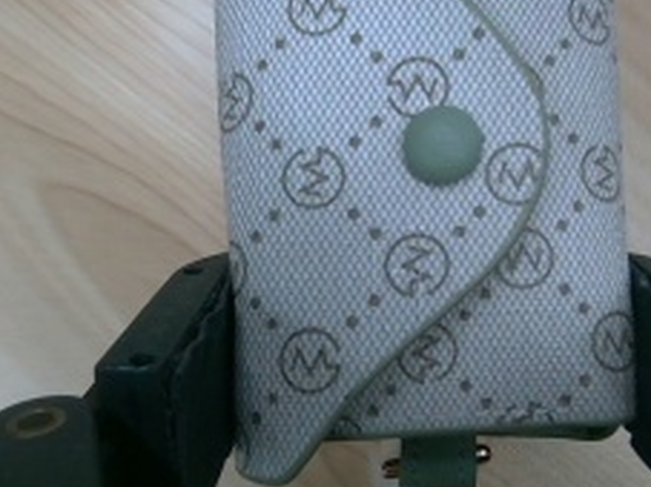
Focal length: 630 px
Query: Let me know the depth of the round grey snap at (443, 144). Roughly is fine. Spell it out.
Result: eighty millimetres
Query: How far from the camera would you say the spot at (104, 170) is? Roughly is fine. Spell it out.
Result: one hundred fifty-four millimetres
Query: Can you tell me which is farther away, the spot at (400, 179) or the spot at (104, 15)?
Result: the spot at (104, 15)
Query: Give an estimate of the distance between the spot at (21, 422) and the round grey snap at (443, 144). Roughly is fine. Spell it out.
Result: fifty-eight millimetres
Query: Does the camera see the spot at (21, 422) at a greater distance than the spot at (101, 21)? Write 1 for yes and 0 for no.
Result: 0
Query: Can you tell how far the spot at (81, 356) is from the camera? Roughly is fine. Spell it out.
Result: one hundred fifty-one millimetres
